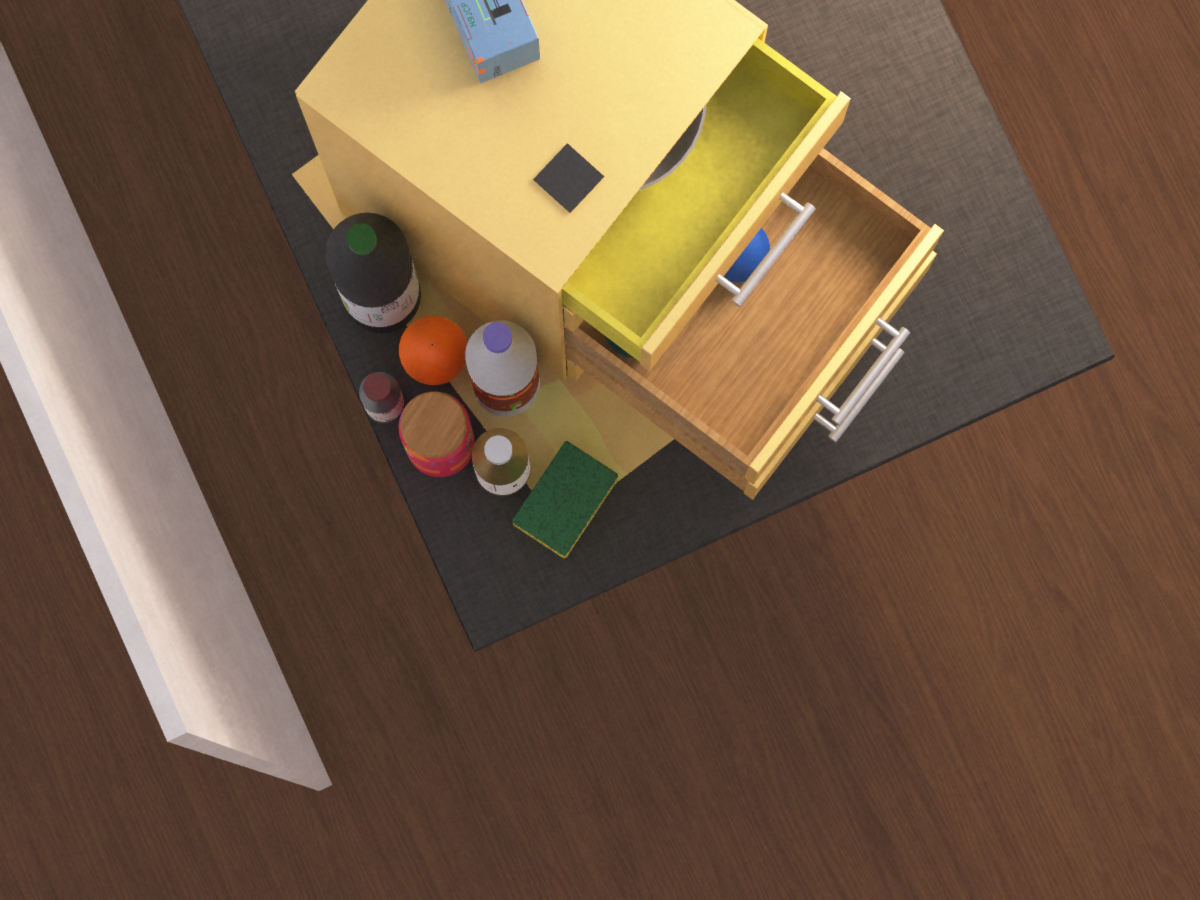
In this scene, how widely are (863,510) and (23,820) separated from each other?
4.166 feet

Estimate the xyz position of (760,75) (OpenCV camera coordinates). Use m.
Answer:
(0.161, -0.376, 3.048)

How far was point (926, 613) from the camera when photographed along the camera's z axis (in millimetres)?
4325

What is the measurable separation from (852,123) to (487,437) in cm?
57.6

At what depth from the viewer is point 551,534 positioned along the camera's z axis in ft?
11.06

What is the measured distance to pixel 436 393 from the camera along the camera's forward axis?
10.761 ft

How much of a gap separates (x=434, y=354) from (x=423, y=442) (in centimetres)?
13.2

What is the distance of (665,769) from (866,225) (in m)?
1.28

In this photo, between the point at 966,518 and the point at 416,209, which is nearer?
the point at 416,209

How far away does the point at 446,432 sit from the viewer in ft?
10.74

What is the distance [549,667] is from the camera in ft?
14.15

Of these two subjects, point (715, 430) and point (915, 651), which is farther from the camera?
point (915, 651)

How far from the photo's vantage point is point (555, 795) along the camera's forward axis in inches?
168.83

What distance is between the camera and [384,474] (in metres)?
4.35

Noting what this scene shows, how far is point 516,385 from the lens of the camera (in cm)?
323.7

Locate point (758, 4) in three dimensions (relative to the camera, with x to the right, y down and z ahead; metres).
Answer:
(0.182, -0.513, 3.493)

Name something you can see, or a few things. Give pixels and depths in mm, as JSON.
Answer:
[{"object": "tile", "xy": [568, 178], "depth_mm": 2927}]

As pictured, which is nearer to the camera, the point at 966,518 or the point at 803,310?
the point at 803,310
